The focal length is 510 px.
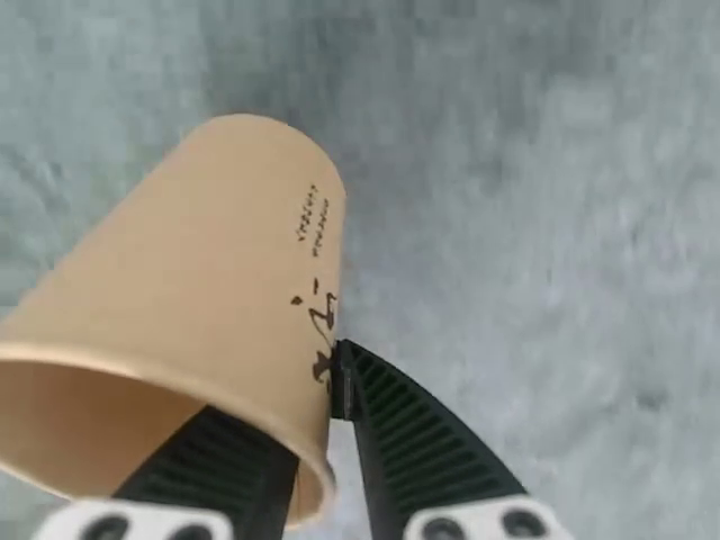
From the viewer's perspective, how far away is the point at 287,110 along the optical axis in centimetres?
17.5

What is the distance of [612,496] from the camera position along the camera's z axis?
244 millimetres

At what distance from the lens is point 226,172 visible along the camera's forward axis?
0.415 feet

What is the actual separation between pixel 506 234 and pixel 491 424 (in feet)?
0.293

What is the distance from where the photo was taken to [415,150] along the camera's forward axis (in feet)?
0.590

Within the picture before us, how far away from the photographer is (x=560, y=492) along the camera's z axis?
24.2 cm

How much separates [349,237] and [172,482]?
4.78 inches

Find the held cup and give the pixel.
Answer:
(179, 336)

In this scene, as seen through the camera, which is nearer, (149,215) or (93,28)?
(149,215)

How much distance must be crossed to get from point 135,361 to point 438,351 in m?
0.151

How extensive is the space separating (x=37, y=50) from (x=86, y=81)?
0.018 metres

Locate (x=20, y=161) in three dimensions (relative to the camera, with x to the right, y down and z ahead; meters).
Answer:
(-0.116, -0.036, 0.178)

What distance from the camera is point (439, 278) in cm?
19.9

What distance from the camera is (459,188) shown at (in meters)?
0.185

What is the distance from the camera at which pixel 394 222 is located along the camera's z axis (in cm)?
19.0

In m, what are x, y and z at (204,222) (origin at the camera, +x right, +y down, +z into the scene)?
(-0.032, -0.009, 0.110)

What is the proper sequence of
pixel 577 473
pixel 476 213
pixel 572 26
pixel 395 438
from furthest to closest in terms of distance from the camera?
pixel 577 473
pixel 476 213
pixel 572 26
pixel 395 438
